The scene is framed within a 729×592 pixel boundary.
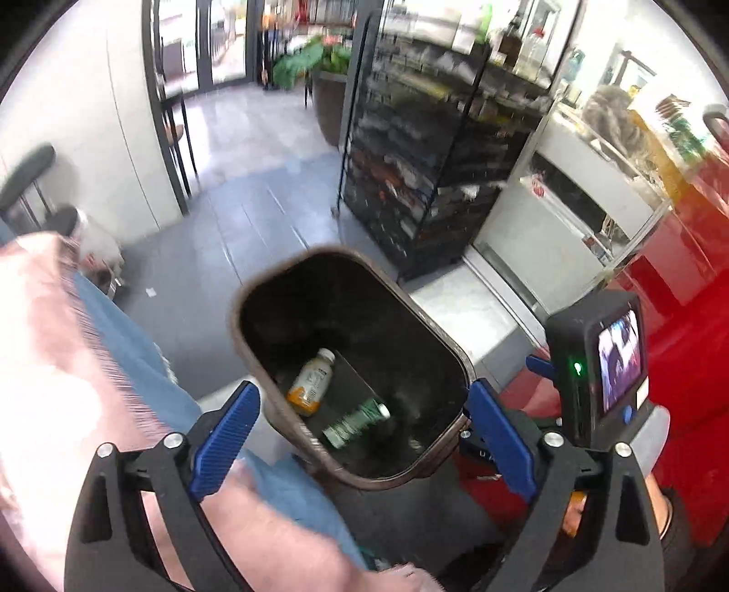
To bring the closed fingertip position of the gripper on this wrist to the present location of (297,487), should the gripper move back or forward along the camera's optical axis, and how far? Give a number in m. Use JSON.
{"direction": "forward", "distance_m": 0.122}

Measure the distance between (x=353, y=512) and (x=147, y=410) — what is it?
2.253ft

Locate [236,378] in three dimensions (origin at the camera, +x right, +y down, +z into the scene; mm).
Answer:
(-394, 221, 767)

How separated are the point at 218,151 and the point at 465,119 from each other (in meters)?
1.96

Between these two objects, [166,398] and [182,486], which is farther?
[166,398]

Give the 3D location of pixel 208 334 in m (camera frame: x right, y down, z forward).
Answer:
(-0.521, 0.097, 0.824)

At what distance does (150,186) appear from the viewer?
85.7cm

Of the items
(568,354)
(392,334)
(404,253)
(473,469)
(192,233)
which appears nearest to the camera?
(568,354)

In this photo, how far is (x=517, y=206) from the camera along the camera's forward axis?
0.90m

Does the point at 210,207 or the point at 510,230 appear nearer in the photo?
the point at 510,230

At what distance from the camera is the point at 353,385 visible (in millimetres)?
593

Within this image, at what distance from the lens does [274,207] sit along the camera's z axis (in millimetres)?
1187

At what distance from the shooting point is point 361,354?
558mm

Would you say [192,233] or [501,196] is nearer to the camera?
[501,196]

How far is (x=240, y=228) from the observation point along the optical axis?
1090 mm

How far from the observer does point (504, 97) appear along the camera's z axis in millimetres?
445

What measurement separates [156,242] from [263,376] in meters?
1.16

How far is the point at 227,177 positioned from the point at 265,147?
45.8cm

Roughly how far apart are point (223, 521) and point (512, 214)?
1.16 metres

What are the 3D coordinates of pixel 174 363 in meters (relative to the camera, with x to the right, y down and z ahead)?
(-0.627, 0.189, 0.747)

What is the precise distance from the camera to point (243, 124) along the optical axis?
2008 millimetres

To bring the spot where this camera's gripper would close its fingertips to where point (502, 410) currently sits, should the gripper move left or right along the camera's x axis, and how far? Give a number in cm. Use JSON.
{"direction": "right", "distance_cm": 4.9}

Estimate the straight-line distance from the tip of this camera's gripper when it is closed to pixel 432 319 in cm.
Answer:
23.5

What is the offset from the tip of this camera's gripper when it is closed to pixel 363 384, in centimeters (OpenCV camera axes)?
(-0.5, 13.6, 46.7)

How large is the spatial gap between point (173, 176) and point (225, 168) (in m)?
0.77

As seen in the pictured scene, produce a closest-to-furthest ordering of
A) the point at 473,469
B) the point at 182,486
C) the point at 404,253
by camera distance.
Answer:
the point at 182,486 → the point at 473,469 → the point at 404,253

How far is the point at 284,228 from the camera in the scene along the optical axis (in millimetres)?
1120
